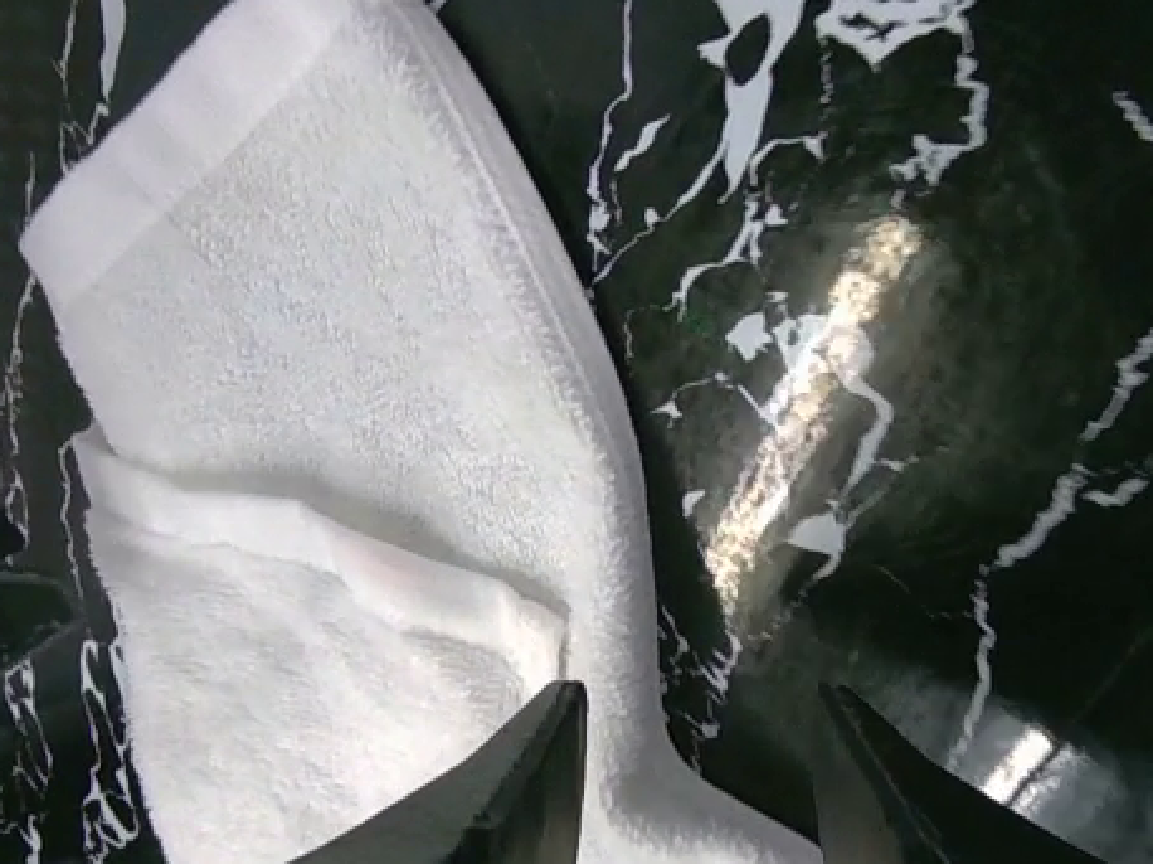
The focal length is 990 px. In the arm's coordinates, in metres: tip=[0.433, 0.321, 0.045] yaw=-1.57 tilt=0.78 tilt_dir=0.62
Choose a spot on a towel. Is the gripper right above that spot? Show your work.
Towel: pixel (303, 268)
Where the gripper would land: (775, 651)
Gap right in the image: about -0.092 m
Gap up in the image: about 0.067 m
Image right, in the arm's axes = (cos(yaw), sin(yaw)) = (cos(-1.57), sin(-1.57)) = (0.001, -1.000)
Image up, in the arm's axes = (-sin(yaw), cos(yaw)) = (1.000, 0.001)
Move = gap right * image right + gap up * image up = -0.092 * (0.001, -1.000) + 0.067 * (1.000, 0.001) = (0.067, 0.092) m
Goal = tip + move = (0.433, 0.321) + (0.067, 0.092) = (0.500, 0.413) m
Distance to move = sqrt(0.067^2 + 0.092^2) = 0.114 m
Lined up (within 0.02 m)? 0.114 >= 0.02, so no
